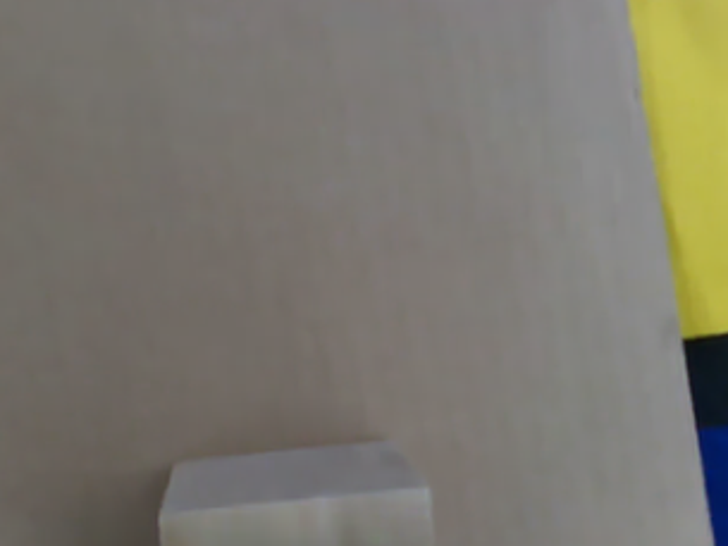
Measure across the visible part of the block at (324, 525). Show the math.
True size ≈ 5.9 cm
Opposite edges: (160, 539), (431, 516)
Apparent size = √((431 - 160)² + (539 - 516)²) = 272 px
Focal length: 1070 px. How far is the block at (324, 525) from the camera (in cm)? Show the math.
Distance = focal length × true size / apparent size = 1070 × 5.9 / 272 = 23.2 cm
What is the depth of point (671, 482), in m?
0.303
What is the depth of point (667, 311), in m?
0.301
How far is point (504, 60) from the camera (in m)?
0.295
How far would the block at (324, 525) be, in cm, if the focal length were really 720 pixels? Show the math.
Distance = focal length × true size / apparent size = 720 × 5.9 / 272 = 15.6 cm
